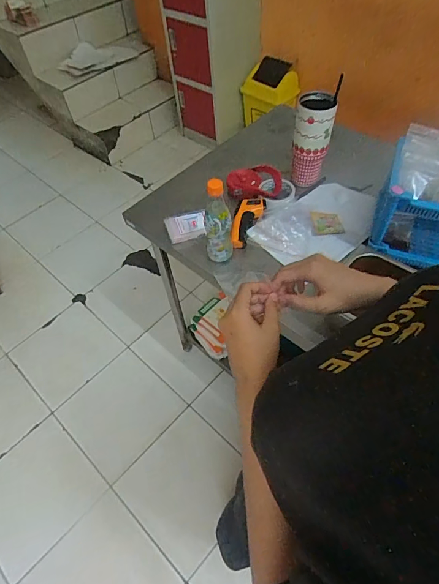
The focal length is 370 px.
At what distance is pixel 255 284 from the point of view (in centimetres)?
46.1

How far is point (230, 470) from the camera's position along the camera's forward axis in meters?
1.359

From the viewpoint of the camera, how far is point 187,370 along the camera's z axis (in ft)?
5.527

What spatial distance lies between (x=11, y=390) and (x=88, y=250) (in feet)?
3.307

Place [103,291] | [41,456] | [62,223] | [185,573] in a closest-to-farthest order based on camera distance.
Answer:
[185,573]
[41,456]
[103,291]
[62,223]

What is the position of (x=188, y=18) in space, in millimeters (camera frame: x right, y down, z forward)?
(-166, -1465, 1953)

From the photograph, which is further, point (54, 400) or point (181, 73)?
point (181, 73)

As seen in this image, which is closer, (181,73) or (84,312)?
(84,312)

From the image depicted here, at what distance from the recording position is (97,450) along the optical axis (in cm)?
147.3

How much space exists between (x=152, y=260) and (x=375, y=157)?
1261 millimetres

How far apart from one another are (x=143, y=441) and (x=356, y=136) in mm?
1365

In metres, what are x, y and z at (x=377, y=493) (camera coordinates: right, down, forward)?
(0.109, 0.139, 0.251)

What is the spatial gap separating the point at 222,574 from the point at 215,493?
235mm

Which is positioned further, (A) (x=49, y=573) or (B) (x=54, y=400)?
(B) (x=54, y=400)

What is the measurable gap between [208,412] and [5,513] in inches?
31.60

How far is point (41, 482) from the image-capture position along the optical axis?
1.386m

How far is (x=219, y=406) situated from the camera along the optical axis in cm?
149.9

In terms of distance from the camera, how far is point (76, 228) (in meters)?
2.274

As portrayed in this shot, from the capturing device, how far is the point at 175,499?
1302 mm

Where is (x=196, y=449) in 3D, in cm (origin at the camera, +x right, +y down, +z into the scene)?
(-8.9, 60.6, 140.7)

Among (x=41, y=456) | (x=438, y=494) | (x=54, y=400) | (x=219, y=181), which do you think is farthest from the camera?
(x=54, y=400)

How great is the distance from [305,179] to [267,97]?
1552 millimetres

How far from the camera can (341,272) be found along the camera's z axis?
1.500ft
